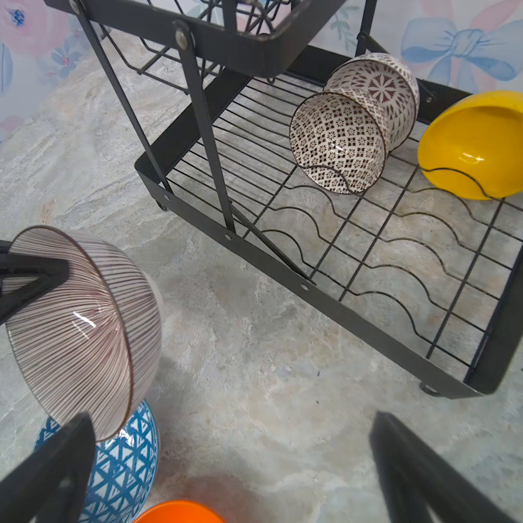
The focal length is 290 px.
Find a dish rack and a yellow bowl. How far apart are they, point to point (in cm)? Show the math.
Dish rack: pixel (422, 267), depth ≈ 32.3 cm
Yellow bowl: pixel (489, 138), depth ≈ 31.0 cm
Difference across the image ≈ 14.3 cm
Depth difference = 32.3 - 31.0 = 1.3 cm
Distance = √(difference across the image² + depth difference²) = √(14.3² + 1.3²) = 14.4 cm
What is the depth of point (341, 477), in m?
0.27
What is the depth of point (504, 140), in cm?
30.1
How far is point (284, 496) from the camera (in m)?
0.27
